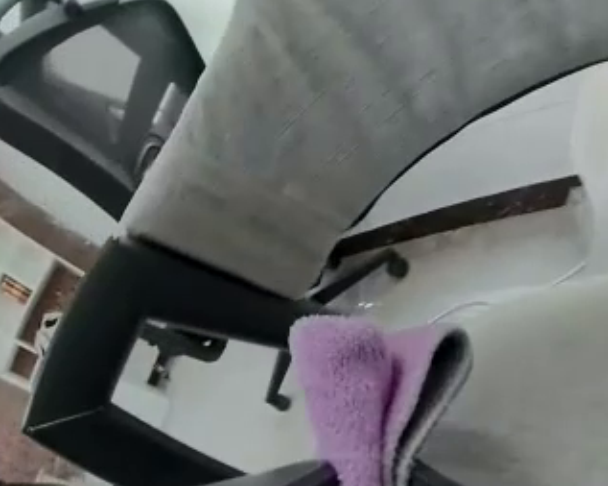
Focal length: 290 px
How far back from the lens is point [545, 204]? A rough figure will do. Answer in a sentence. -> The distance between the lens and point [545, 204] is 60 cm.
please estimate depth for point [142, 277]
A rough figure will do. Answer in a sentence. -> Measured from the camera, point [142, 277] is 14 cm away.
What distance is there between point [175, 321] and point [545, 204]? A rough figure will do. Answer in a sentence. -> The estimated distance from point [545, 204] to point [175, 321] is 83 cm.
